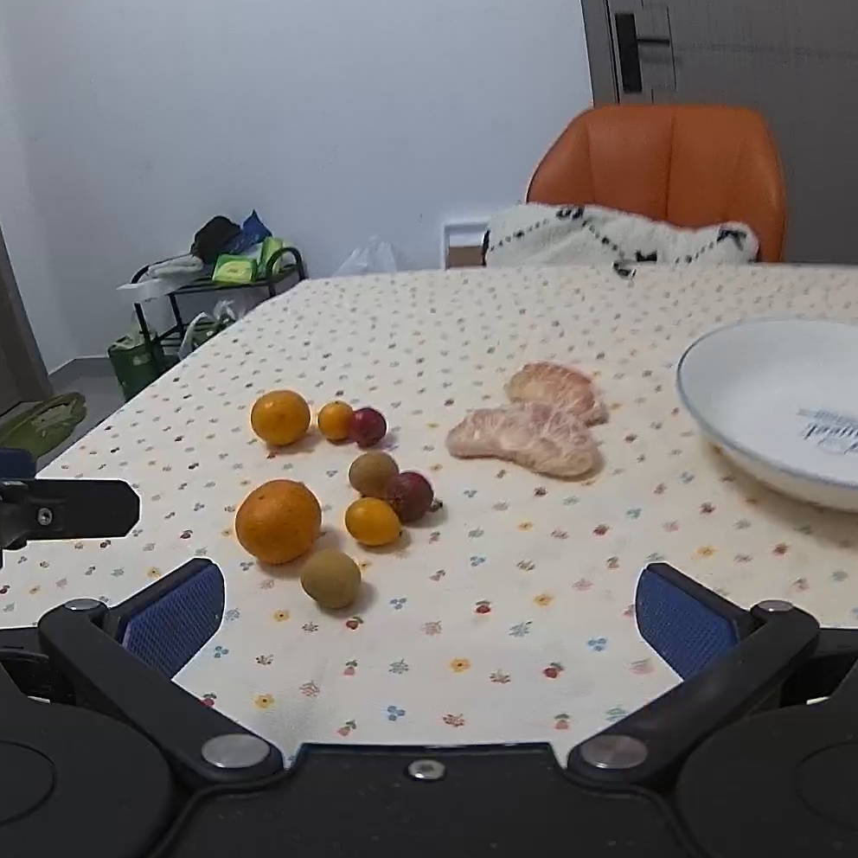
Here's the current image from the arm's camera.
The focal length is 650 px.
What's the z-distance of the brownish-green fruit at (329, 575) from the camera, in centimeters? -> 27.8
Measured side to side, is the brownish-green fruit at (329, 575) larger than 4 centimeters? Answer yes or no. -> no
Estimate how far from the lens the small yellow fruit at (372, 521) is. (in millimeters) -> 313
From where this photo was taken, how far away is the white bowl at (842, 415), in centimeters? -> 34.2
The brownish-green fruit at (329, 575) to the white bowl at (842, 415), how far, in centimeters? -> 31.6
